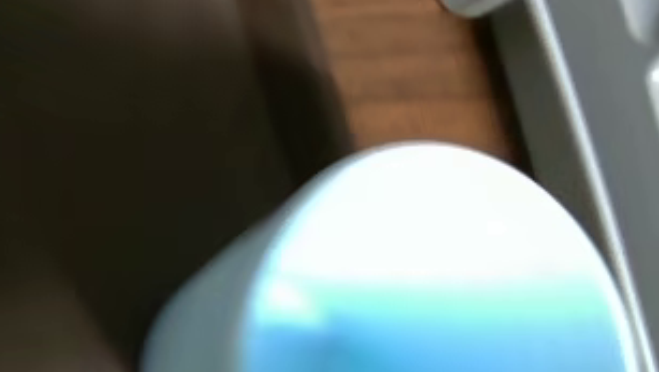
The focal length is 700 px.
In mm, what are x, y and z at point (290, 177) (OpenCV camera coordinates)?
(-11, -2, 198)

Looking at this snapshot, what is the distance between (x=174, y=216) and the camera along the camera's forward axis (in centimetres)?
17.8

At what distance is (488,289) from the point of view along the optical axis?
0.135 meters

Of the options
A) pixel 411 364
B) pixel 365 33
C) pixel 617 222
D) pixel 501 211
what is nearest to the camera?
pixel 501 211

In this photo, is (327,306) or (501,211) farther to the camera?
(327,306)

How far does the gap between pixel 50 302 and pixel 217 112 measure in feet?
0.224

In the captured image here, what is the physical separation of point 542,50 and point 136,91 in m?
0.118

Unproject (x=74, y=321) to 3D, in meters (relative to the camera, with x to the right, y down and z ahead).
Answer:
(-0.061, 0.032, 0.159)

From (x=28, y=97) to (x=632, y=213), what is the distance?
0.161m

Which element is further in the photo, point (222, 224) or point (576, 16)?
point (576, 16)

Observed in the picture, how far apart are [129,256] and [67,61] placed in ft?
0.172

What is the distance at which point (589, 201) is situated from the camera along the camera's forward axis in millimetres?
211

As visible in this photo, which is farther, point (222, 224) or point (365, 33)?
point (365, 33)

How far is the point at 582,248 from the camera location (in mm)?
121

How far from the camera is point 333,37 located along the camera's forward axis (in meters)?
0.219

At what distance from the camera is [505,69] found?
24.1 cm

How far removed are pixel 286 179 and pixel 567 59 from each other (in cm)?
8.5

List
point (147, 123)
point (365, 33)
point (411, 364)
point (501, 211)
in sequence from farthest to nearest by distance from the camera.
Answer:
point (365, 33) > point (147, 123) > point (411, 364) > point (501, 211)

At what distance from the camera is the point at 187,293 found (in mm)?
159

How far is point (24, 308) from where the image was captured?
154mm

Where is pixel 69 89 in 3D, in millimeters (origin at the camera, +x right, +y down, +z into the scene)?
(-66, -25, 172)

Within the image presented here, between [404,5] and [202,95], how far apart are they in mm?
80

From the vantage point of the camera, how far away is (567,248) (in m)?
0.122
